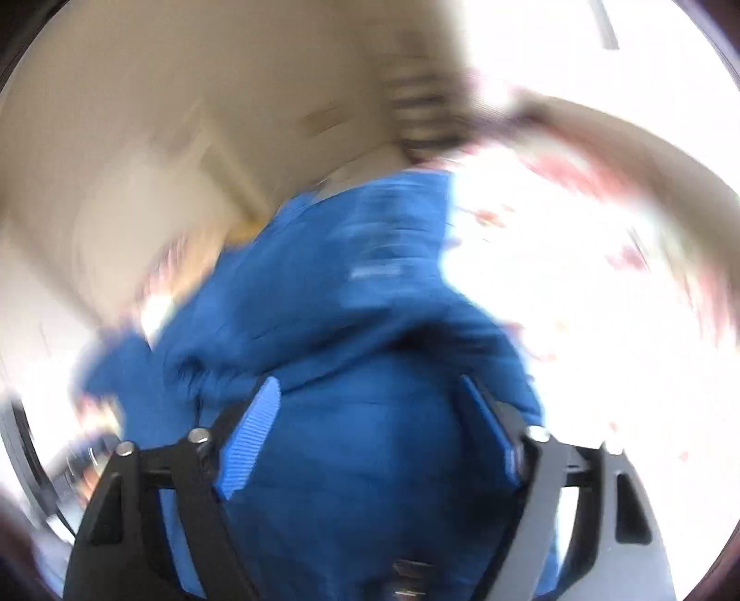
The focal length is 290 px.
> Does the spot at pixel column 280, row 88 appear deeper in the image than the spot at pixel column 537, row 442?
Yes.
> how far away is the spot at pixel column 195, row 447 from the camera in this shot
6.4 centimetres.
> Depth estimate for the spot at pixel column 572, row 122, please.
23.8 centimetres.
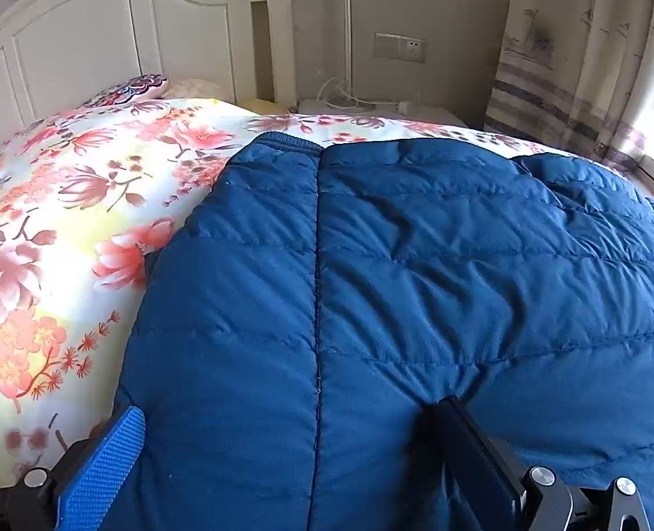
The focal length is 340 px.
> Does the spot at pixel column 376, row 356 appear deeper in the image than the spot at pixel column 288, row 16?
No.
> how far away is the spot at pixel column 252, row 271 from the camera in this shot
15.0 centimetres.
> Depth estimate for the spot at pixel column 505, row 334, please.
13.1 centimetres.
